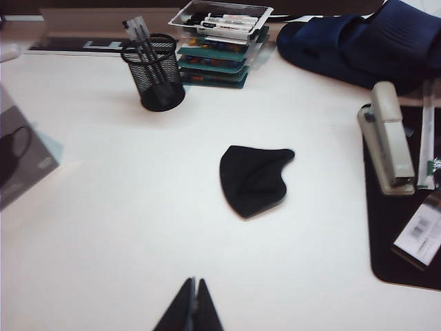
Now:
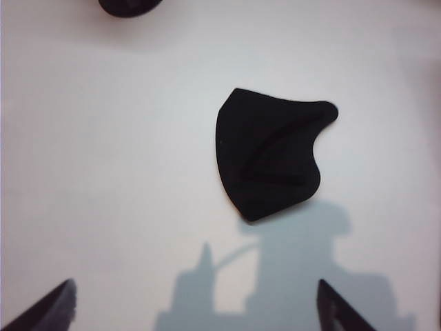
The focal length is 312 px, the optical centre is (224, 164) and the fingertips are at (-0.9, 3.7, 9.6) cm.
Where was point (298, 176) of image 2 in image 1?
[272, 188]
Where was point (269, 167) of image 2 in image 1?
[254, 185]
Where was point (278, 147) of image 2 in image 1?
[258, 174]
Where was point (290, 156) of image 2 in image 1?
[266, 178]
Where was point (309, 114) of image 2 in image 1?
[276, 156]
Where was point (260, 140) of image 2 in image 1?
[247, 171]
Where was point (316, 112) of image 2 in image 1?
[281, 155]
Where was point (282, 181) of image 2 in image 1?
[263, 192]
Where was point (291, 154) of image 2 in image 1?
[267, 177]
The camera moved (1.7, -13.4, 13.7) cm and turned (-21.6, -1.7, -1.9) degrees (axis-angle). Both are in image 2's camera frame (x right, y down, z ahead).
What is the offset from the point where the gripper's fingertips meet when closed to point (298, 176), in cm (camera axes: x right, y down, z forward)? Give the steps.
In image 1: (272, 188)
Lens distortion: small
Without the rotation = (272, 188) rotated by (21.6, 1.7, 1.9) degrees = (285, 69)
Shift in y = 69 - 176 = -107 px
Pixels from centre = 69 - 164 = -95 px
Depth = (focal length * move down - pixels from centre * move ahead) / shift = (312 * (-13.4) - (-95) * 13.7) / (-107) = (-4180.8 - (-1301.5)) / (-107) = -2879.3 / (-107) = 26.9 cm
Right of the camera = (x - centre x) * depth / focal length = (298 - 224) * 26.9 / 312 = 6.4 cm
Down from the camera = (y - centre y) * depth / focal length = (176 - 164) * 26.9 / 312 = 1.0 cm
From the fingertips = (right, down, depth) - fingertips = (6.4, 1.0, 26.9) - (-0.9, 3.7, 9.6) = (7.3, -2.7, 17.3) cm
If I closed now, would that point be between the fingertips? no
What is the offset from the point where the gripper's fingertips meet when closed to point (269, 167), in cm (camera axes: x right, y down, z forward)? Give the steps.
In image 1: (254, 185)
Lens distortion: small
Without the rotation = (254, 185) rotated by (21.6, 1.7, 1.9) degrees = (266, 65)
Shift in y = 65 - 167 = -102 px
Pixels from centre = 65 - 164 = -99 px
Depth = (focal length * move down - pixels from centre * move ahead) / shift = (312 * (-13.4) - (-99) * 13.7) / (-102) = (-4180.8 - (-1356.3)) / (-102) = -2824.5 / (-102) = 27.7 cm
Right of the camera = (x - centre x) * depth / focal length = (269 - 224) * 27.7 / 312 = 4.0 cm
Down from the camera = (y - centre y) * depth / focal length = (167 - 164) * 27.7 / 312 = 0.3 cm
From the fingertips = (right, down, depth) - fingertips = (4.0, 0.3, 27.7) - (-0.9, 3.7, 9.6) = (4.9, -3.4, 18.1) cm
If I closed now, would that point be between the fingertips? no
